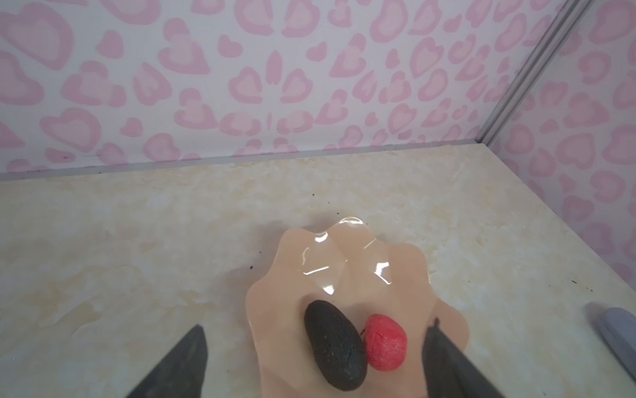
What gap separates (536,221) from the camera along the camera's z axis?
599 millimetres

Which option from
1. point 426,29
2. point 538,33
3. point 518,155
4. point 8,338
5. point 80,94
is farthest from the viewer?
point 518,155

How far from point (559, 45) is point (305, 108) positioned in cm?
56.9

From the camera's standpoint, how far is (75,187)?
1.416 feet

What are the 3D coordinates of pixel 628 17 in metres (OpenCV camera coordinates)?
(0.566, -0.311, 0.515)

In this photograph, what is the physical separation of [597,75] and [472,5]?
0.985 feet

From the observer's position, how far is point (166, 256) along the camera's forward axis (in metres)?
0.395

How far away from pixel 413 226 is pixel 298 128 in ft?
0.918

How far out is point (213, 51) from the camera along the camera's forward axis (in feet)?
1.382

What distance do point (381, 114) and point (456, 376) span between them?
598mm

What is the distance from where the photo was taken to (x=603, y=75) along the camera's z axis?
56.3 centimetres

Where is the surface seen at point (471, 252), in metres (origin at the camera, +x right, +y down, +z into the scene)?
(0.265, 0.084, 0.512)

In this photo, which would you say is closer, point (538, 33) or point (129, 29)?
point (129, 29)

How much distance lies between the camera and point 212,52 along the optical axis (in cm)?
42.2

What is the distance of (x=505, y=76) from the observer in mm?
667

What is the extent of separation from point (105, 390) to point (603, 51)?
36.41 inches

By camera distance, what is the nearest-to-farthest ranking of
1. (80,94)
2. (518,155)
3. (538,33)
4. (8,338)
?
(8,338), (80,94), (538,33), (518,155)

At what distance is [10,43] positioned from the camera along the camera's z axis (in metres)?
0.336

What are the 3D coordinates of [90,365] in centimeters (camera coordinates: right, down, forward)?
(-23.5, 16.0, 30.6)

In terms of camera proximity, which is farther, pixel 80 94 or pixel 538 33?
pixel 538 33

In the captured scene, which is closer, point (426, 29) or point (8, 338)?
point (8, 338)

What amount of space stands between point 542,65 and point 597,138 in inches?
7.20

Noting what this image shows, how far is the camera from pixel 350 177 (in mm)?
572
